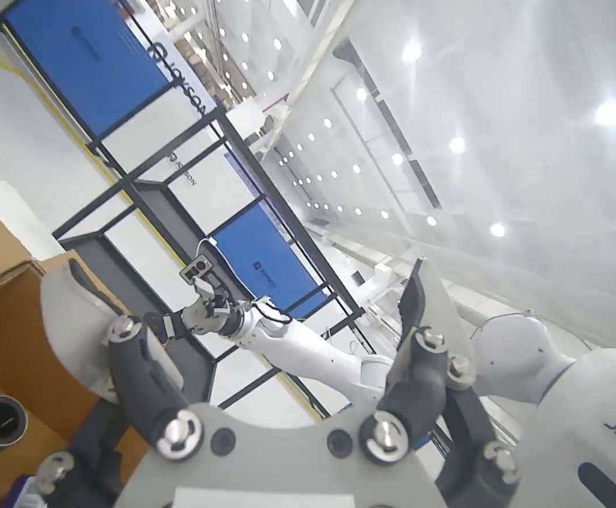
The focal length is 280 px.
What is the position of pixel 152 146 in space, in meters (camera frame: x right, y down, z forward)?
(-1.590, -1.102, 2.628)

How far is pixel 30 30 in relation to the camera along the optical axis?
207.8cm

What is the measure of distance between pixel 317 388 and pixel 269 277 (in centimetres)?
160.5

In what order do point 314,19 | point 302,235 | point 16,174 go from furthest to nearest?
point 314,19
point 16,174
point 302,235

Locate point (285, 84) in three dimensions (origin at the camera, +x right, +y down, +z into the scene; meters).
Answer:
(-0.545, -4.167, 6.544)

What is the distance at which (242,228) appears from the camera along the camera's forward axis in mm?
3016

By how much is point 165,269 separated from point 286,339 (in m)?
2.576

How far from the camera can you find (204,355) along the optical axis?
125.5 cm

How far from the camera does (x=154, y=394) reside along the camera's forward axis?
6.0 cm

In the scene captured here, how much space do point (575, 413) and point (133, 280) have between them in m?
1.286

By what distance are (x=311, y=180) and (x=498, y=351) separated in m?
7.823

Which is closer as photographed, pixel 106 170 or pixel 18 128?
pixel 18 128

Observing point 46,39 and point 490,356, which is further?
point 46,39

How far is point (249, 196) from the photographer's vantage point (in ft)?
9.805

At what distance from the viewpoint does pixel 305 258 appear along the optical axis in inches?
131.31

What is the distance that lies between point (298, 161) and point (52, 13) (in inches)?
237.81

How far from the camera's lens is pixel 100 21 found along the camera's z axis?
2229mm

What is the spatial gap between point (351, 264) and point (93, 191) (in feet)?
20.494

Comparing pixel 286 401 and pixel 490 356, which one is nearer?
pixel 490 356

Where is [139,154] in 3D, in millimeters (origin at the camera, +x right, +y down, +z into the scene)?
(-1725, -1026, 2614)

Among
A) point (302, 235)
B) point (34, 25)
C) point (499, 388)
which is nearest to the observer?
point (499, 388)

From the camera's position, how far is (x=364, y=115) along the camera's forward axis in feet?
21.780

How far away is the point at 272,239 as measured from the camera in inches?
123.10
